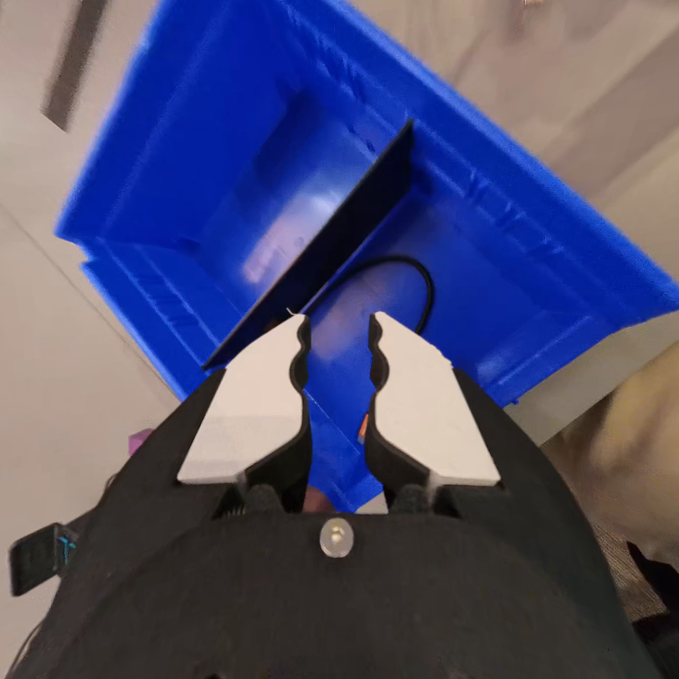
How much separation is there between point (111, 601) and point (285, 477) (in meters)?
0.035

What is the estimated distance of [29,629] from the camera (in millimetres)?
519

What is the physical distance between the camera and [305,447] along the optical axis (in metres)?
0.074

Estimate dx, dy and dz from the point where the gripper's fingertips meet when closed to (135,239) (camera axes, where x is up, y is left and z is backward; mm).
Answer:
(75, 174, -100)

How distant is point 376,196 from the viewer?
0.597ft

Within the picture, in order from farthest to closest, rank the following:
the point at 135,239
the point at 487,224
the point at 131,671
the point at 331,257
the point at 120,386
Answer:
the point at 120,386
the point at 135,239
the point at 331,257
the point at 487,224
the point at 131,671

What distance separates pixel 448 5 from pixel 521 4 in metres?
0.047

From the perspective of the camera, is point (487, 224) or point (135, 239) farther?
point (135, 239)

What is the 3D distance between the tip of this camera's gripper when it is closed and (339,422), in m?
0.143

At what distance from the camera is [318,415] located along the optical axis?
0.841 ft

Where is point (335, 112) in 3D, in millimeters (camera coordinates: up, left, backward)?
(178, 3, -223)

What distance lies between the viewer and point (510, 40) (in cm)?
19.0

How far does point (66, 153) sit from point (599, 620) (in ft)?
1.753

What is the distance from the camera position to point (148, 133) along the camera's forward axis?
0.636ft

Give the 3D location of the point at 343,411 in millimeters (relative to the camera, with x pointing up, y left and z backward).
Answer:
(-65, -3, -256)

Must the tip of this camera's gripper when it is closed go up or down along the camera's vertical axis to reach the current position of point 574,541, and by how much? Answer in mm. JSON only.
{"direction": "down", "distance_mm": 47}

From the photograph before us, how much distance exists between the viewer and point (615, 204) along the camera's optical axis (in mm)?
182

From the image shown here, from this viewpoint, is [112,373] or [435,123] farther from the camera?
[112,373]

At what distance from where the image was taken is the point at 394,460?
6.7 cm

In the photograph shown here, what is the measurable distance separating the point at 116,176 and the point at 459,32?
260 millimetres

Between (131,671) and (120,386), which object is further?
(120,386)

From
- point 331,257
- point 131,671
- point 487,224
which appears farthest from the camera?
point 331,257

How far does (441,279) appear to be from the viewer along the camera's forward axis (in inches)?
8.59

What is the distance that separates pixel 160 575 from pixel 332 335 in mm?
213

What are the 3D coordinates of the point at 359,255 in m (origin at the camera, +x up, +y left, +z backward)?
(0.070, -0.017, -0.236)

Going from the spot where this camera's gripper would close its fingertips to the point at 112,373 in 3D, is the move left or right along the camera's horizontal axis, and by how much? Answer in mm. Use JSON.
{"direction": "left", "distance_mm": 291}

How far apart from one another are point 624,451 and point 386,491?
17.3 centimetres
